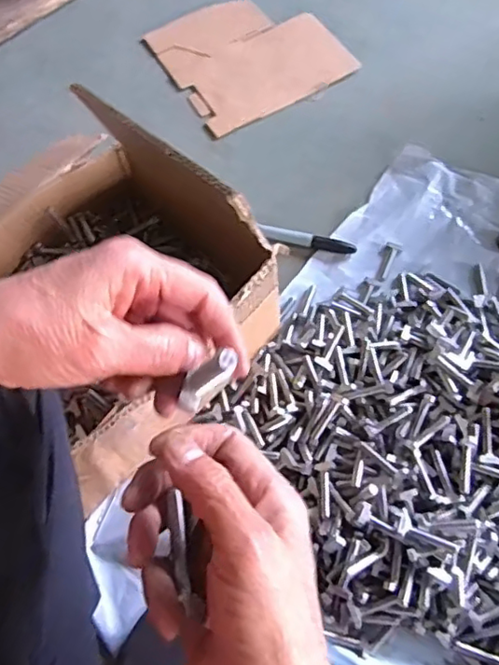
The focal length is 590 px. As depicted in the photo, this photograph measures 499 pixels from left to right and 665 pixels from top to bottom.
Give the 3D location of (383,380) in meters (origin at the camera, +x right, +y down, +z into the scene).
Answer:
(0.143, 0.049, 0.654)

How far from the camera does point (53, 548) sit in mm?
343

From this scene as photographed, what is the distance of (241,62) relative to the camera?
0.91 m

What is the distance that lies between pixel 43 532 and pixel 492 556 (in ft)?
1.49

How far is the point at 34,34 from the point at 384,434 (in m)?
0.86

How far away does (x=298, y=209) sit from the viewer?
2.643 ft

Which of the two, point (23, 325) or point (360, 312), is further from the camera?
point (360, 312)

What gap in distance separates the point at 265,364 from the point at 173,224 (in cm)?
19.3

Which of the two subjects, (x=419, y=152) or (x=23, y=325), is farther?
(x=419, y=152)

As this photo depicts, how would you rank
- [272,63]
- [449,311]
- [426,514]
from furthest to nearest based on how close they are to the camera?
[272,63] → [449,311] → [426,514]

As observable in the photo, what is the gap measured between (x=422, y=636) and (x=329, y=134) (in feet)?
2.04

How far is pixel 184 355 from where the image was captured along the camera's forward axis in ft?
0.86

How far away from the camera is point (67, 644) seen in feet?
1.24

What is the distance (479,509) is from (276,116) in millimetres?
583

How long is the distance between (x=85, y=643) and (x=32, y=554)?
0.11 metres

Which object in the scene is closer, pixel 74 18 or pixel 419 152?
pixel 419 152

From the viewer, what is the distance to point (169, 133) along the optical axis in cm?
86.4

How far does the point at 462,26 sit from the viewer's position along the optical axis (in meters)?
0.90

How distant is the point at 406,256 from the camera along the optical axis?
30.02 inches

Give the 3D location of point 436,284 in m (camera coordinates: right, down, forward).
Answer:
(0.225, -0.059, 0.730)

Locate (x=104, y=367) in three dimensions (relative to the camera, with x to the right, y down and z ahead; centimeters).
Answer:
(-5.9, 1.4, 24.1)

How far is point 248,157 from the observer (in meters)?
0.84

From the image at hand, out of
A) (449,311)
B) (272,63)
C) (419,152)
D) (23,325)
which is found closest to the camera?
(23,325)
